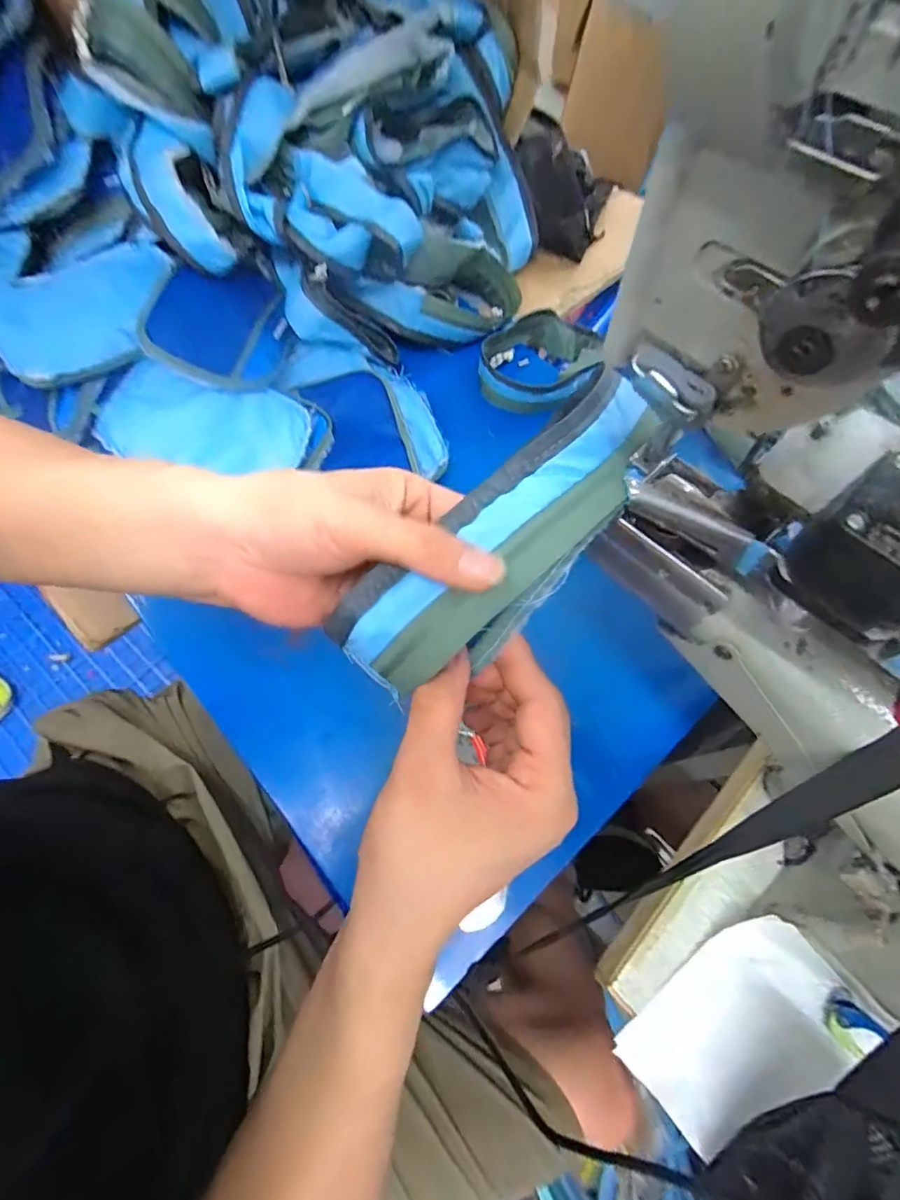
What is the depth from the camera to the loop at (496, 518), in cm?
25.0
